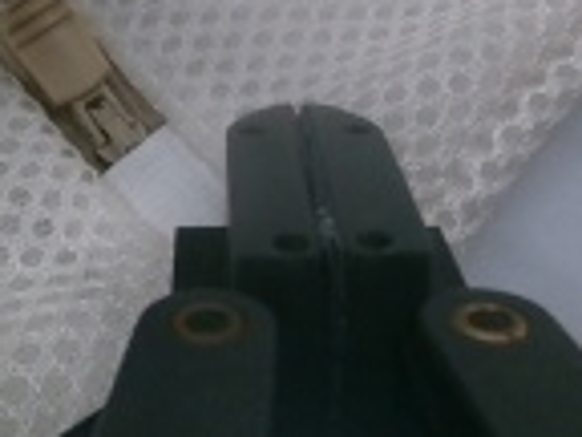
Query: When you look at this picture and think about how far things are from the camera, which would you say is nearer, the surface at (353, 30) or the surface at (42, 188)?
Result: the surface at (42, 188)
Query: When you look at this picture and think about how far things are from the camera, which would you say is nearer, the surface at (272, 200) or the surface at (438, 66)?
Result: the surface at (272, 200)
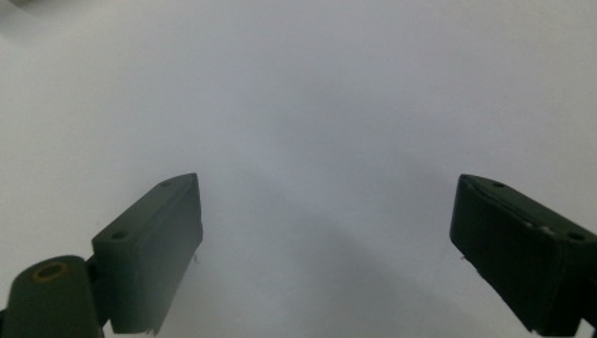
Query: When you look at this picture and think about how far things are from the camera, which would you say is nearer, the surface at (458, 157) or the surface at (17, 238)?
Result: the surface at (17, 238)
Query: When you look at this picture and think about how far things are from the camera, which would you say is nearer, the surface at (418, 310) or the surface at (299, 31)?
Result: the surface at (418, 310)
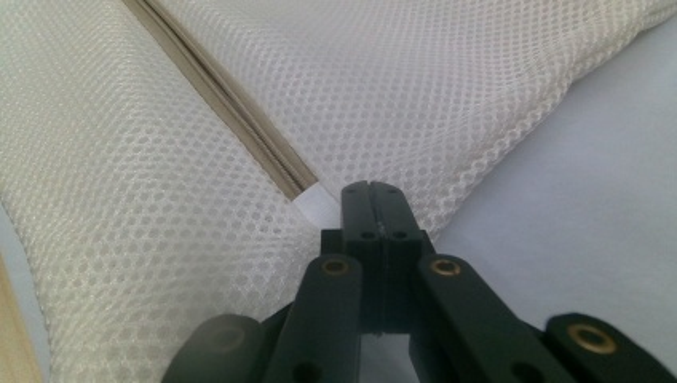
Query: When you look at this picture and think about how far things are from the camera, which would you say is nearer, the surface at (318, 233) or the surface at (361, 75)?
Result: the surface at (318, 233)
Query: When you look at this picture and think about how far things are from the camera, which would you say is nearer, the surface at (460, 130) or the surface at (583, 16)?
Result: the surface at (460, 130)
